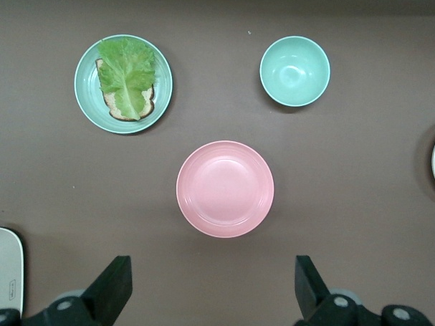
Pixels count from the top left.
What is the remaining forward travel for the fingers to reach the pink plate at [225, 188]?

16.4 in

